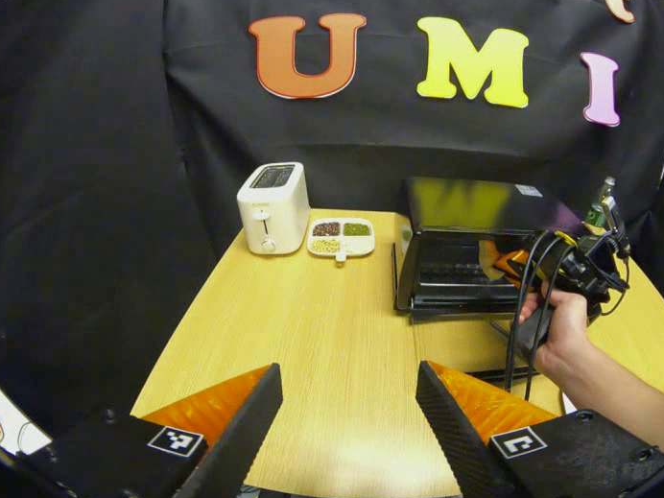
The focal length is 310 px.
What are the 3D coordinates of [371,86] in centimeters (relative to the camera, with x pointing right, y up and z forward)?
(8.8, 44.1, 63.6)

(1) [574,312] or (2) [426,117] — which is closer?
(1) [574,312]

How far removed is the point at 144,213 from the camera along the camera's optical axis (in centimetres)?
65.5

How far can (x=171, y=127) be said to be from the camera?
2.125 ft

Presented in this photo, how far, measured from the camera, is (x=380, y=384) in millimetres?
380

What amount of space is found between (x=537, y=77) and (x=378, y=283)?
0.725m

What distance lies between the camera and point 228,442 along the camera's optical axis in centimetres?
7.9

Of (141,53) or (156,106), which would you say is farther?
(156,106)

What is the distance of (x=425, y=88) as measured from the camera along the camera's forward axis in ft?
2.037

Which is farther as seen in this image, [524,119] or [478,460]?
[524,119]

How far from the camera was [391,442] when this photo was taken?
0.988ft

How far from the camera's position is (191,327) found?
469 mm

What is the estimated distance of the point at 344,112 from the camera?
68.3cm

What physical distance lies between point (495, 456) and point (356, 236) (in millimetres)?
601

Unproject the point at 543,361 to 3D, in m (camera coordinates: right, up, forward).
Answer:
(0.194, -0.122, 0.218)

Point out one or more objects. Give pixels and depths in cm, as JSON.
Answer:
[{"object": "table", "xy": [311, 339], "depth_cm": 45.5}]

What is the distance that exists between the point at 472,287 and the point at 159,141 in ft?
2.551

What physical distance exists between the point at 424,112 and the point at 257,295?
23.79 inches
